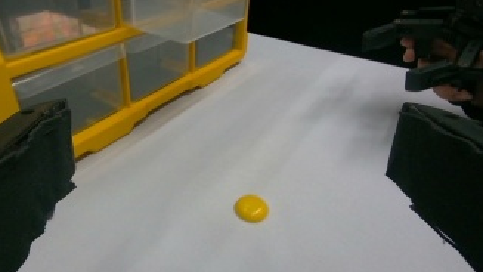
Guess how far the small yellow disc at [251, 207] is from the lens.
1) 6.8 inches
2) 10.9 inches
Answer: 2) 10.9 inches
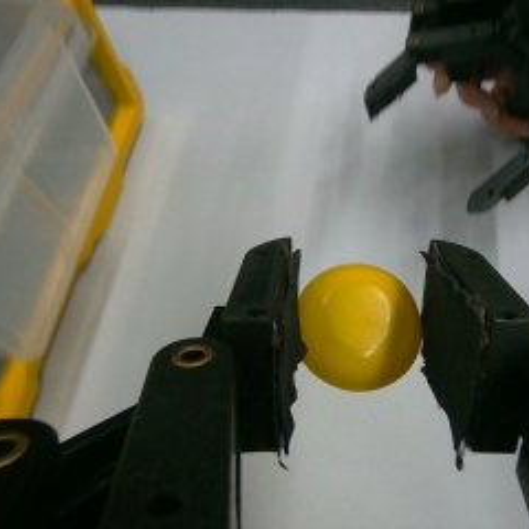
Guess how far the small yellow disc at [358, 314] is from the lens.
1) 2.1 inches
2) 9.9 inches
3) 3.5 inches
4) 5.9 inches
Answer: 3) 3.5 inches
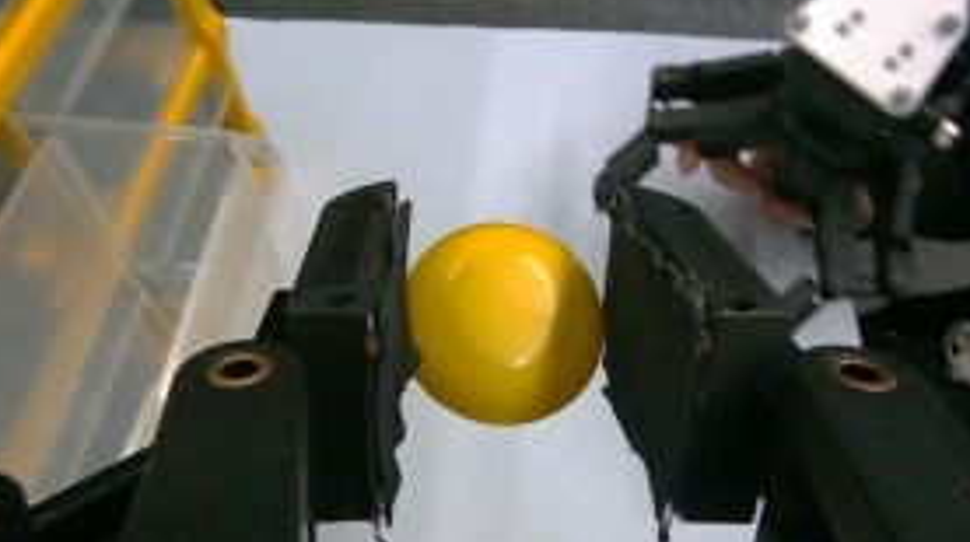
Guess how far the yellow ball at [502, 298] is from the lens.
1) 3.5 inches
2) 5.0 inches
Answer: 1) 3.5 inches
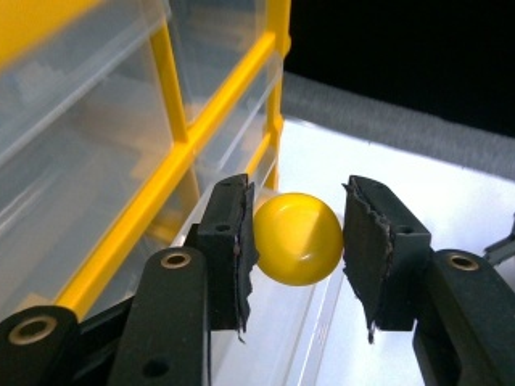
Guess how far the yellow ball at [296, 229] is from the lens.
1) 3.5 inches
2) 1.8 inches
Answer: 1) 3.5 inches
